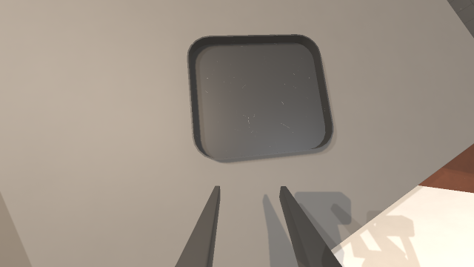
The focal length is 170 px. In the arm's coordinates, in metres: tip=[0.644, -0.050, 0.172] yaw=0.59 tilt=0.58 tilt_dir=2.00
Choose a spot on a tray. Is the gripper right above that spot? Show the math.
Tray: at (257, 96)
Going straight down, the gripper lands at: (234, 174)
Error right in the picture ≈ 0.038 m
Error up in the picture ≈ 0.130 m
Picture right, in the arm's axes = (cos(yaw), sin(yaw)) = (cos(0.59), sin(0.59)) = (0.831, 0.556)
Picture up, in the arm's axes = (-sin(yaw), cos(yaw)) = (-0.556, 0.831)
Move = error right × picture right + error up × picture up = 0.038 × (0.831, 0.556) + 0.130 × (-0.556, 0.831) = (-0.041, 0.129) m
Goal = tip + move = (0.644, -0.050) + (-0.041, 0.129) = (0.603, 0.079) m
Length of the move = √((-0.041)² + 0.129²) = 0.135 m
Lined up (within 0.02 m)? 0.135 ≥ 0.02, so no
